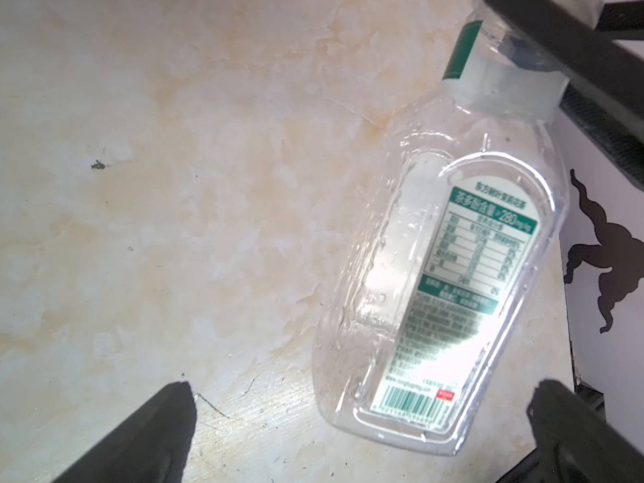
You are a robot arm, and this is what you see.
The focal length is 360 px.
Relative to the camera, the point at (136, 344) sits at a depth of 0.290m.
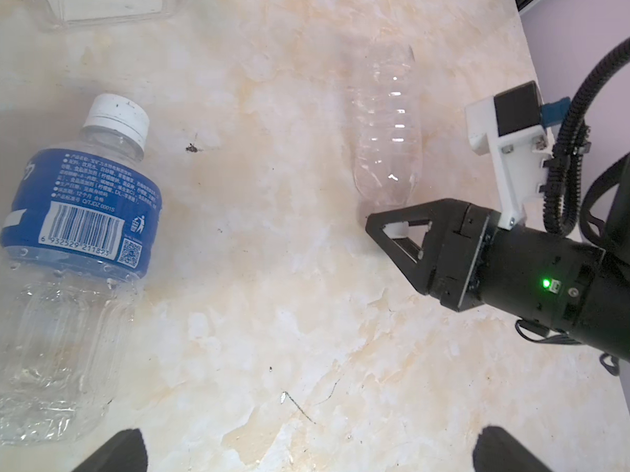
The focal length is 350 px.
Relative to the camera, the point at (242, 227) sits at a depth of 0.262m.
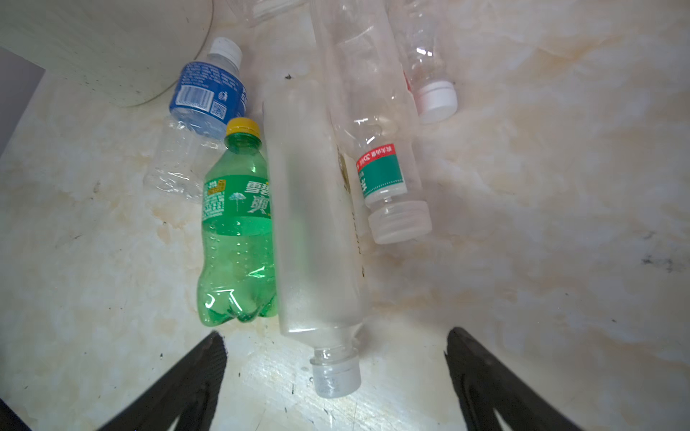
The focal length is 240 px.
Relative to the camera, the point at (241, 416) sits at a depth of 0.196m.
